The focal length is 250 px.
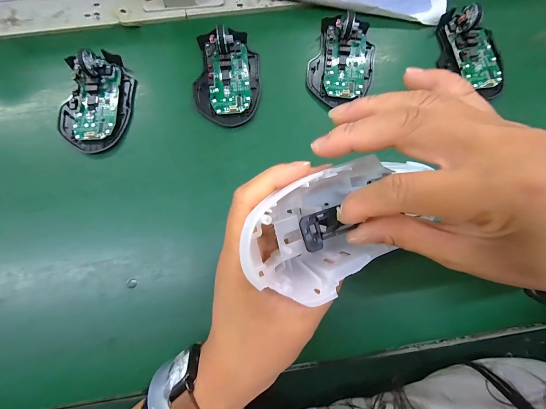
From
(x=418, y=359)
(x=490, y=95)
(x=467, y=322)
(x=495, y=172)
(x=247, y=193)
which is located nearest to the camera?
(x=495, y=172)

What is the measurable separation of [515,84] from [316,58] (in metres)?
0.32

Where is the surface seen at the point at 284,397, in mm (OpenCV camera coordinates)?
(10, 167, 214)

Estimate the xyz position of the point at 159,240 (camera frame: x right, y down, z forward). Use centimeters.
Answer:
(-11.2, 3.6, 24.5)

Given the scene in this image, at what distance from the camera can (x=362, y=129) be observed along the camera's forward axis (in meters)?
0.12

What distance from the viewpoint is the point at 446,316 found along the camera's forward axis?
259 millimetres

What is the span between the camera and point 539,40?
0.31 meters

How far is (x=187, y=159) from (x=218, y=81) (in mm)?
93

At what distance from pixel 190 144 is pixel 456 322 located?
339 millimetres

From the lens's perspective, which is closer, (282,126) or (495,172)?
(495,172)

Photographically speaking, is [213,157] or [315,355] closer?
[315,355]

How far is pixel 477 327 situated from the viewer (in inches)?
9.90

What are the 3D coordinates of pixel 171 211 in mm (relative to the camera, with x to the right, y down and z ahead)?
(-104, 8, 252)

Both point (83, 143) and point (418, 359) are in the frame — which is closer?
point (418, 359)

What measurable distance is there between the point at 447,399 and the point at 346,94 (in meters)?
0.28

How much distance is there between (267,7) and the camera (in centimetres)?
30.7

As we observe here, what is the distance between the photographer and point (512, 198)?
0.09 m

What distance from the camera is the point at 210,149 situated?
27.1cm

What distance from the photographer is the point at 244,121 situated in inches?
10.78

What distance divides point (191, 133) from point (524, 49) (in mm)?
443

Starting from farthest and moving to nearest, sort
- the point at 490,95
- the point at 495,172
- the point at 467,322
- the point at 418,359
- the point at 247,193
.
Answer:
the point at 490,95
the point at 467,322
the point at 418,359
the point at 247,193
the point at 495,172

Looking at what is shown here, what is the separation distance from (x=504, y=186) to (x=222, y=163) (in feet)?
0.76

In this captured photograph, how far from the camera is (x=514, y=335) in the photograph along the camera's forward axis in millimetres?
235
